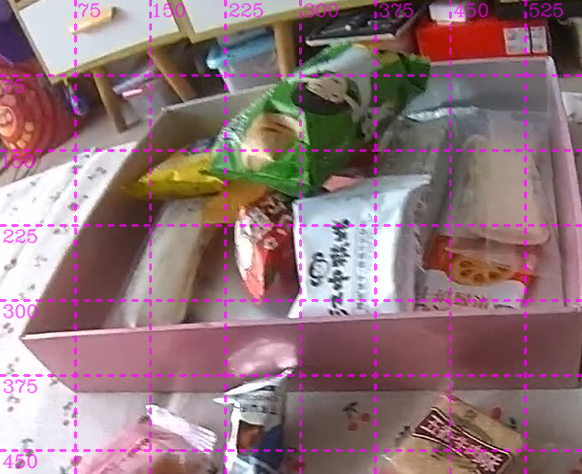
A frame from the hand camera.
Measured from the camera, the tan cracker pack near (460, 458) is 7 inches away.
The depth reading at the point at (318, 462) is 9 inches.
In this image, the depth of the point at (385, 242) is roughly 9 inches.
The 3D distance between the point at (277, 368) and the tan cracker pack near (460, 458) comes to 3 inches.
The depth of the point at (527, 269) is 9 inches.
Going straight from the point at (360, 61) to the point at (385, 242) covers 4 inches.
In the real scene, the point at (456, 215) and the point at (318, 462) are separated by 5 inches, point to point.
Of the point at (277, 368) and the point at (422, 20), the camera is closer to the point at (277, 368).
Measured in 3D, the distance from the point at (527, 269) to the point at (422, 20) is 35 inches.
